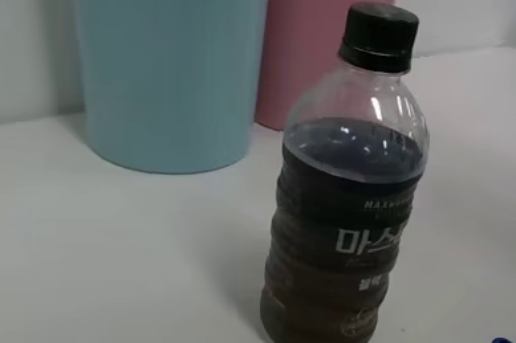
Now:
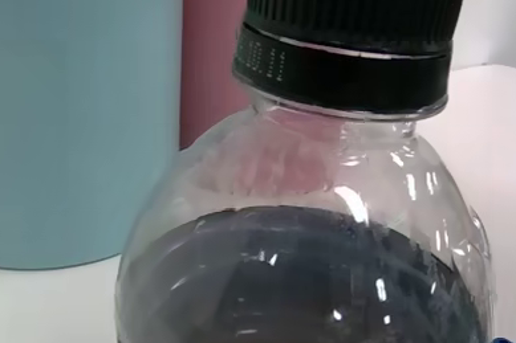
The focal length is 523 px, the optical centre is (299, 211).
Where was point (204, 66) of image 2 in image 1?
[274, 43]
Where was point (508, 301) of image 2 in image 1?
[475, 213]
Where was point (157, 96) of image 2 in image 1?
[247, 63]
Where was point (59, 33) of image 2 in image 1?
[199, 23]
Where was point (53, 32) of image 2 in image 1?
[196, 22]
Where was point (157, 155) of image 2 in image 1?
[243, 103]
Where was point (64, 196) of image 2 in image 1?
[189, 126]
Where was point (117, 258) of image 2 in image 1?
[214, 171]
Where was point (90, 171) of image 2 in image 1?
[206, 110]
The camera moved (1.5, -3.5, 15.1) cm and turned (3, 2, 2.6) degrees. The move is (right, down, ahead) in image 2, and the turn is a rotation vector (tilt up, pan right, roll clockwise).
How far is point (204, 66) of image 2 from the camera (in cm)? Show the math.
In image 1: (274, 43)
Lens distortion: small
Corrected for the turn = (274, 43) rotated by (-3, -2, -2.6) degrees = (249, 74)
Shift in x = 249 - 204 = 45 px
Pixels from centre = 249 - 299 = -50 px
Depth = (focal length · move right - pixels from centre · move ahead) / shift = (523 · 1.5 - (-50) · 15.1) / 45 = (784.5 - (-755)) / 45 = 1539.5 / 45 = 34.2 cm
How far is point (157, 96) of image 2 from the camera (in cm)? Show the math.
In image 1: (247, 63)
Lens distortion: small
Corrected for the turn = (247, 63) rotated by (-3, -2, -2.6) degrees = (223, 94)
Shift in x = 223 - 157 = 66 px
Pixels from centre = 223 - 299 = -76 px
Depth = (focal length · move right - pixels from centre · move ahead) / shift = (523 · 1.5 - (-76) · 15.1) / 66 = (784.5 - (-1147.6)) / 66 = 1932.1 / 66 = 29.3 cm
